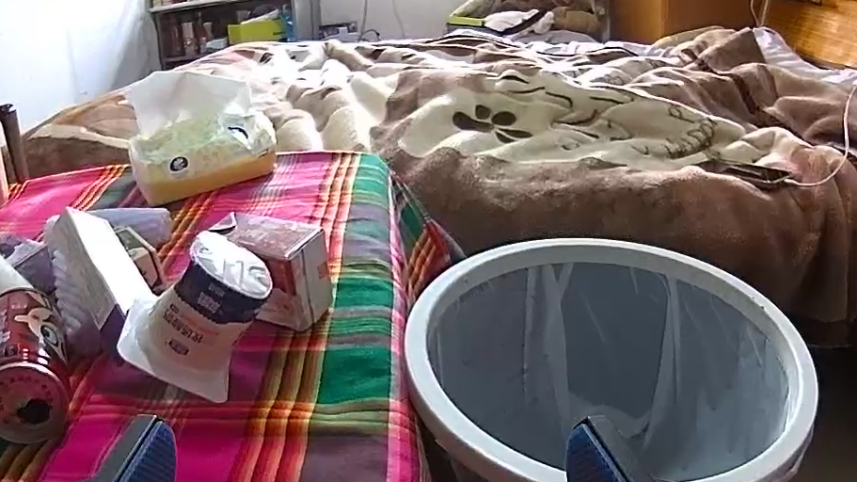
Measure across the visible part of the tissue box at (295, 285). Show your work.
Actual size ≈ 6.8 cm
Endpoints: (262, 217), (314, 323)
Size in pixels = √((314 − 262)² + (323 − 217)²) = 118 px
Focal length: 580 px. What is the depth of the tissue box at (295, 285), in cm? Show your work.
Distance = focal length × actual size ÷ size in pixels = 580 × 6.8 ÷ 118 = 33.4 cm
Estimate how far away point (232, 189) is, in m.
0.538
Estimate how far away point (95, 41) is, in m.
2.007
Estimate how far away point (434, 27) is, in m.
2.647
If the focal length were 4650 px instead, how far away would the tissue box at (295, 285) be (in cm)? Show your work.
Distance = focal length × actual size ÷ size in pixels = 4650 × 6.8 ÷ 118 = 268.0 cm
